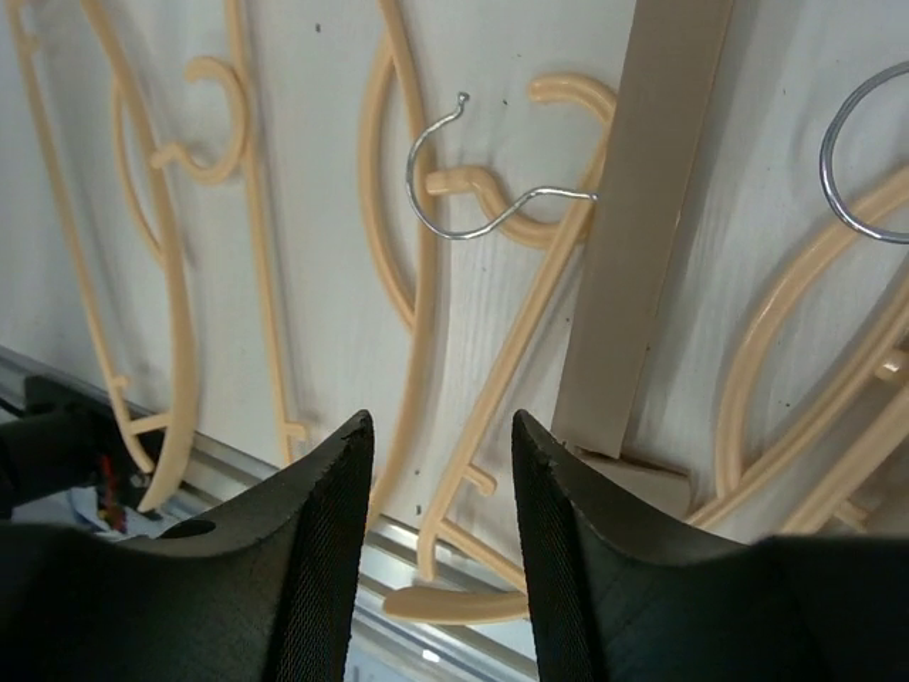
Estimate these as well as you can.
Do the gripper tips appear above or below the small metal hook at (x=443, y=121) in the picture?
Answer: Below.
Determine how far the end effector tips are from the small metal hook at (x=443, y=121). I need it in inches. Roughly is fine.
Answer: About 6 in.
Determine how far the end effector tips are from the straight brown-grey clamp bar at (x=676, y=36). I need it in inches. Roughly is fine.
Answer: About 5 in.
